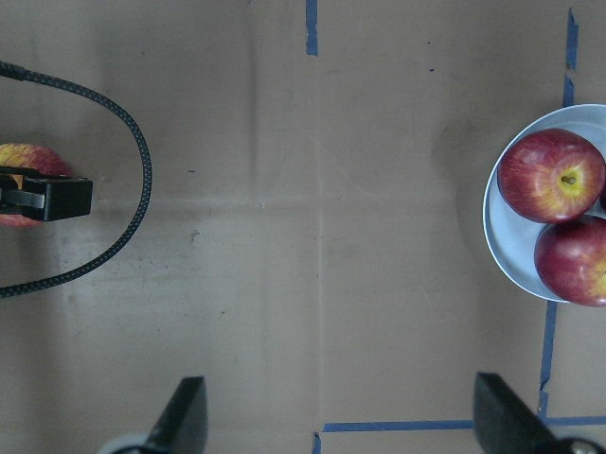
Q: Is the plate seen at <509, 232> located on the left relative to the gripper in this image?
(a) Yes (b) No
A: (b)
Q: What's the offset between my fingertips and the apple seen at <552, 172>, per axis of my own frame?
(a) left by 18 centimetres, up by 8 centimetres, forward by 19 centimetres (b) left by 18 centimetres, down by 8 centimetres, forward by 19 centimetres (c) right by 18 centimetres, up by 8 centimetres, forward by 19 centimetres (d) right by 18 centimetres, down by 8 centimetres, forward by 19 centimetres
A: (c)
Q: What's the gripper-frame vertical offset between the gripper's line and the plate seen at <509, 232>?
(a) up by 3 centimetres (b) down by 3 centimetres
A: (a)
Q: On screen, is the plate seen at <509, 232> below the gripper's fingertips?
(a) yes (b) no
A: (b)
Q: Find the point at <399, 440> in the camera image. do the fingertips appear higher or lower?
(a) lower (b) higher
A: (b)
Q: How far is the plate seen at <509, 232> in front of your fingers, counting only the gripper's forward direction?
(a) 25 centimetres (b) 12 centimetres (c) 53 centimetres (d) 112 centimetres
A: (a)
